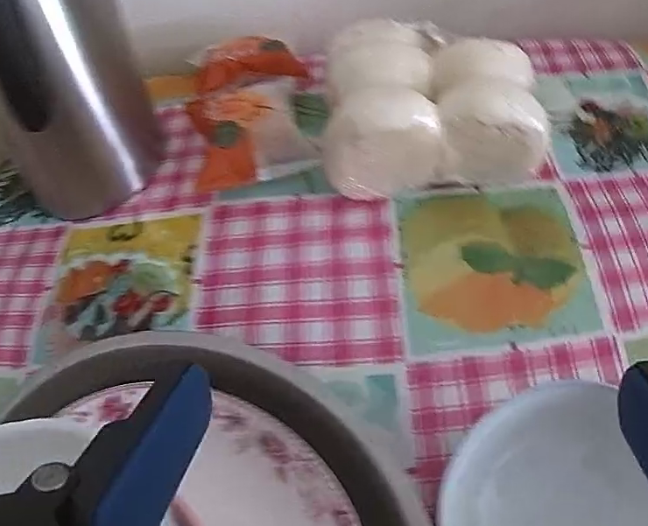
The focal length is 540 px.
The point at 121,448 — depth? Reply in plain English.

Roughly 87mm from the viewpoint.

Work out how far the point at 238,322 is from the point at 215,389. Reply in plain English.

Around 83mm.

What is the depth value of the point at 238,322? Reply in plain English.

Around 315mm.

Quick one: depth of the point at 636,51? Reply in plain English.

415mm from the camera.

Depth reading at the point at 591,494? Reply in plain English.

206mm, roughly.

Of the point at 155,437 and the point at 215,389, is the latter farther from the camera? Reply YES or NO.

YES

